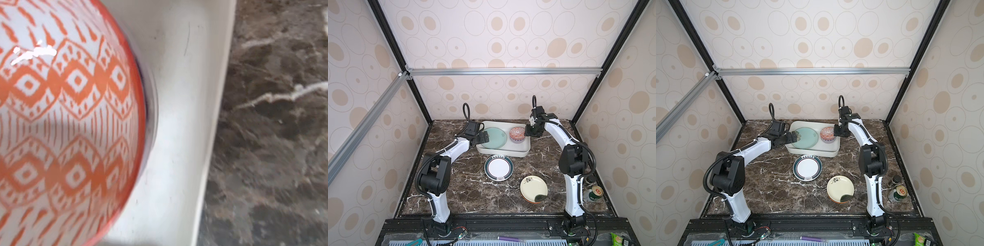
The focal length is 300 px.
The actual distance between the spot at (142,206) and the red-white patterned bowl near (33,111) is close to 9.5 centimeters.
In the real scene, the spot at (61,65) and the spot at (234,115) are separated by 10.9 centimeters, point to point.
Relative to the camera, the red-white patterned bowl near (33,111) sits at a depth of 16.1 centimeters.
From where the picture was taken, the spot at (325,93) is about 18.3 centimeters away.
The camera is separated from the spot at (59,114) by 16.1 centimeters.
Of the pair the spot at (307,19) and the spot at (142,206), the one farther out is the spot at (142,206).
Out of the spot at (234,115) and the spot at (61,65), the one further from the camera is the spot at (234,115).
